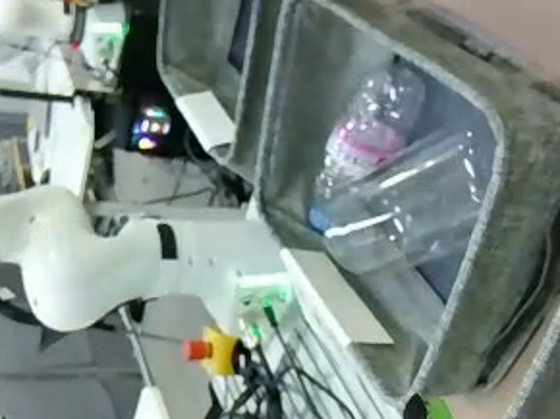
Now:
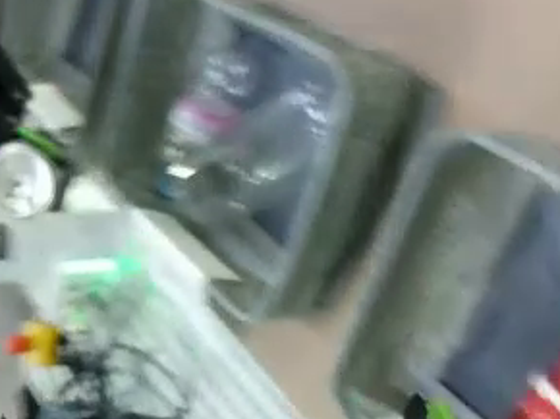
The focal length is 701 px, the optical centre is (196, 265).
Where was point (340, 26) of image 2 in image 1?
[511, 47]
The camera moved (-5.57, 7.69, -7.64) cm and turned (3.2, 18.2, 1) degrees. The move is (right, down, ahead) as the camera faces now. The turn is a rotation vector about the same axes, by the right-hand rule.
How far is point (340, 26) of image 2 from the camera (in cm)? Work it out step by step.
Same point in image 1: (511, 47)
Lens distortion: too large to triangulate
Estimated depth ≈ 56.5 cm
